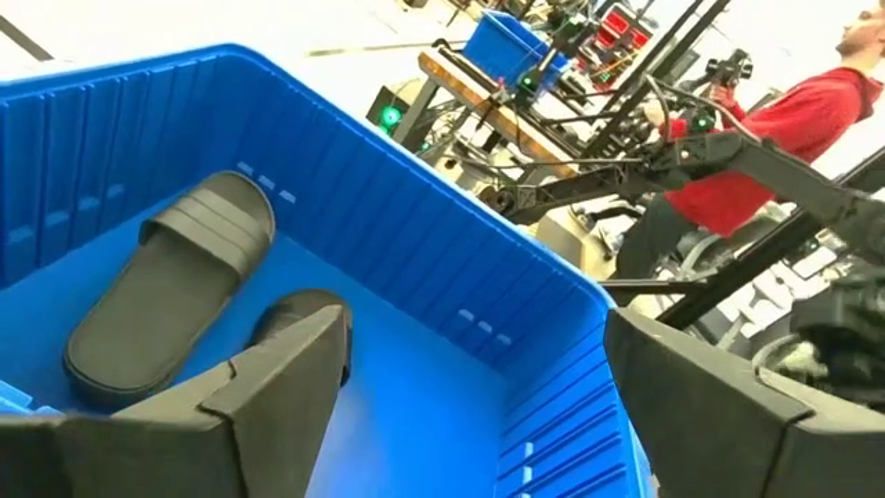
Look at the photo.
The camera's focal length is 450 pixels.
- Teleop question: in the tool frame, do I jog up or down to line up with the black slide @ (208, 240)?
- Down.
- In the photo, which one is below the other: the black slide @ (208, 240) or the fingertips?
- The fingertips.
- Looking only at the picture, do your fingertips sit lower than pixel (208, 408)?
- No.
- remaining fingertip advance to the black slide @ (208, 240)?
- 10.5 in.
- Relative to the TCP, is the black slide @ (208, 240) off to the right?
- No.
